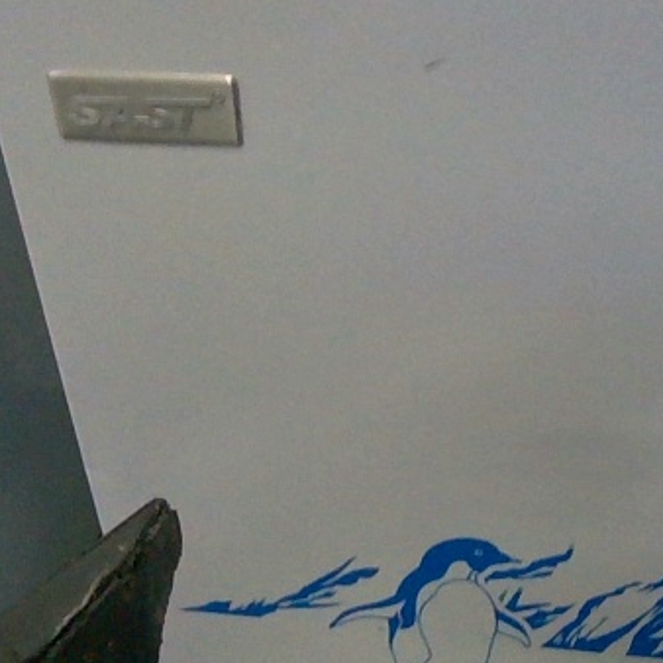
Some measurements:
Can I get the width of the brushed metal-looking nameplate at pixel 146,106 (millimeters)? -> Roughly 24 mm.
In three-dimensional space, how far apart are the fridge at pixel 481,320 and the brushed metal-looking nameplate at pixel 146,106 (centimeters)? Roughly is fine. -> The distance is about 15 cm.
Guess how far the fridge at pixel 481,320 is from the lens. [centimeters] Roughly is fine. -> Around 31 cm.
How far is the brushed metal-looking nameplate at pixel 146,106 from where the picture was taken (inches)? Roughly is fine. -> 11 in from the camera.
